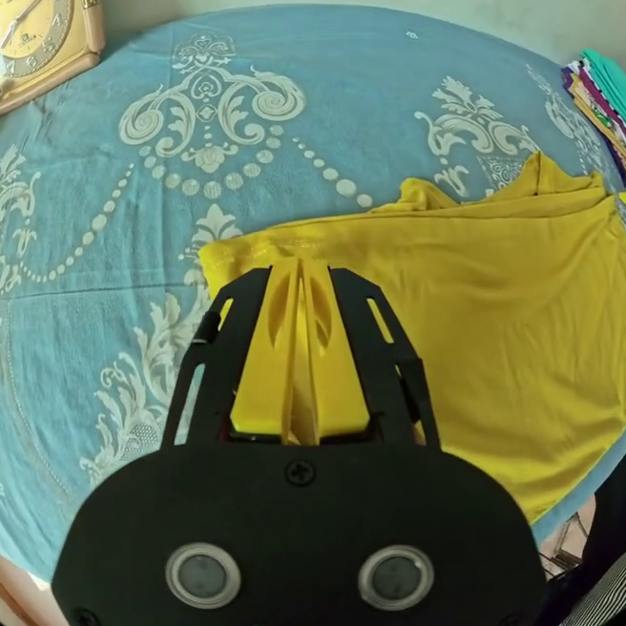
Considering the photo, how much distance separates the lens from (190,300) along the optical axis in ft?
1.098

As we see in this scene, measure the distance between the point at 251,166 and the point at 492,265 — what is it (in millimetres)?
408

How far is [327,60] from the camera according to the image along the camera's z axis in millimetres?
409

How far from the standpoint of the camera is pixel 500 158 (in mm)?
416

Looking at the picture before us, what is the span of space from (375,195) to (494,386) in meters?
0.338

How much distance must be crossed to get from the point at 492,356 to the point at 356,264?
24.3 centimetres

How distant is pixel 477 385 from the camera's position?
0.331m

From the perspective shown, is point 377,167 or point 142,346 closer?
point 142,346

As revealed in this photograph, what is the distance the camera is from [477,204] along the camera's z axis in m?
0.367

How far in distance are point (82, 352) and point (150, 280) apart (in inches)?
6.27

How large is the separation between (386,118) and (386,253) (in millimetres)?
290

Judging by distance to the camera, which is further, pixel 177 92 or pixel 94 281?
pixel 177 92

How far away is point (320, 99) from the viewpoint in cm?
39.4

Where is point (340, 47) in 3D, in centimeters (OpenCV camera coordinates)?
(7.5, -60.8, 41.9)

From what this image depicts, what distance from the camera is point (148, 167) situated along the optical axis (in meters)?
0.352

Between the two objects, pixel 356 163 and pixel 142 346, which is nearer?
pixel 142 346

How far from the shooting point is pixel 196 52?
1.267 ft

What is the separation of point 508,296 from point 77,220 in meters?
0.720

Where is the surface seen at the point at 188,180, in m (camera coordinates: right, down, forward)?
(-0.196, -0.202, 0.355)

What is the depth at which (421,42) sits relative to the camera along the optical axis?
1.471 ft

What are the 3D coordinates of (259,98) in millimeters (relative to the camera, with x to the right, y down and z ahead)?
(-98, -394, 385)
